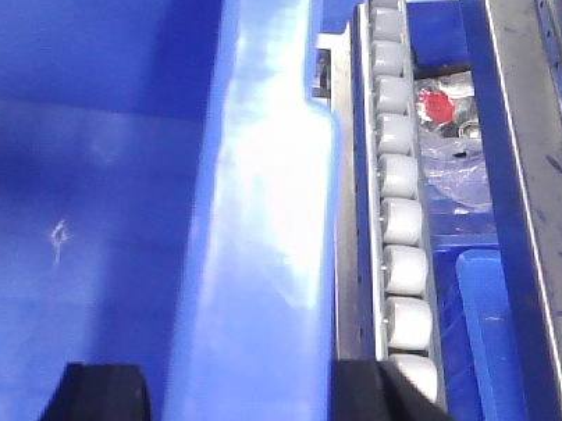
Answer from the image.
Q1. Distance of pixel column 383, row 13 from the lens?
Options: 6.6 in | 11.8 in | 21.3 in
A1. 21.3 in

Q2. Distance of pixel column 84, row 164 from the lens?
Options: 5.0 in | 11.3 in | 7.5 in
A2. 11.3 in

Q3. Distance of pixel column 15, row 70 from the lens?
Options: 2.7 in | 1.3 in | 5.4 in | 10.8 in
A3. 10.8 in

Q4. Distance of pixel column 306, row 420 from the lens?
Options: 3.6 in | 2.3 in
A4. 3.6 in

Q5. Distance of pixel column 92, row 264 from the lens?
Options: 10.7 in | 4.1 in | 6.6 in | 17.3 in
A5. 10.7 in

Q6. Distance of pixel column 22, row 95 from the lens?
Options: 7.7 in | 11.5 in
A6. 11.5 in

